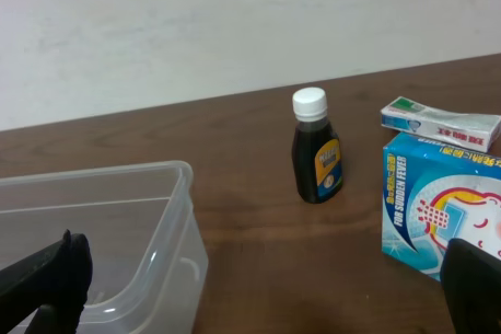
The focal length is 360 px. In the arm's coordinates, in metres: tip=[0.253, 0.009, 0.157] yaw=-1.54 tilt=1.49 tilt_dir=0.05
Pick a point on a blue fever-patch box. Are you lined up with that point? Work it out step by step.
Blue fever-patch box: pixel (498, 212)
Spot straight below the gripper: below the picture
Error right in the picture ~ 0.118 m
Error up in the picture ~ 0.092 m
Picture right, in the arm's axes = (cos(yaw), sin(yaw)) = (cos(-1.54), sin(-1.54)) = (0.031, -1.000)
Picture up, in the arm's axes = (-sin(yaw), cos(yaw)) = (1.000, 0.031)
Move = error right * picture right + error up * picture up = 0.118 * (0.031, -1.000) + 0.092 * (1.000, 0.031) = (0.096, -0.115) m
New position = tip + move = (0.253, 0.009) + (0.096, -0.115) = (0.349, -0.106) m
Length of the move = sqrt(0.096**2 + (-0.115)**2) = 0.150 m
Lined up (within 0.02 m)? 0.150 >= 0.02, so no
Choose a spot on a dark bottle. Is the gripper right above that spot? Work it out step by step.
Dark bottle: pixel (315, 159)
Spot straight below the gripper: below the picture
Error right in the picture ~ 0.020 m
Error up in the picture ~ 0.209 m
Picture right, in the arm's axes = (cos(yaw), sin(yaw)) = (cos(-1.54), sin(-1.54)) = (0.031, -1.000)
Picture up, in the arm's axes = (-sin(yaw), cos(yaw)) = (1.000, 0.031)
Move = error right * picture right + error up * picture up = 0.020 * (0.031, -1.000) + 0.209 * (1.000, 0.031) = (0.210, -0.014) m
New position = tip + move = (0.253, 0.009) + (0.210, -0.014) = (0.463, -0.005) m
Length of the move = sqrt(0.210**2 + (-0.014)**2) = 0.210 m
Lined up (within 0.02 m)? 0.210 >= 0.02, so no
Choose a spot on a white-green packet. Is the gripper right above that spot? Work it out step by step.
White-green packet: pixel (440, 123)
Spot straight below the gripper: below the picture
Error right in the picture ~ 0.162 m
Error up in the picture ~ 0.280 m
Picture right, in the arm's axes = (cos(yaw), sin(yaw)) = (cos(-1.54), sin(-1.54)) = (0.031, -1.000)
Picture up, in the arm's axes = (-sin(yaw), cos(yaw)) = (1.000, 0.031)
Move = error right * picture right + error up * picture up = 0.162 * (0.031, -1.000) + 0.280 * (1.000, 0.031) = (0.285, -0.153) m
New position = tip + move = (0.253, 0.009) + (0.285, -0.153) = (0.538, -0.144) m
Length of the move = sqrt(0.285**2 + (-0.153)**2) = 0.323 m
Lined up (within 0.02 m)? 0.323 >= 0.02, so no
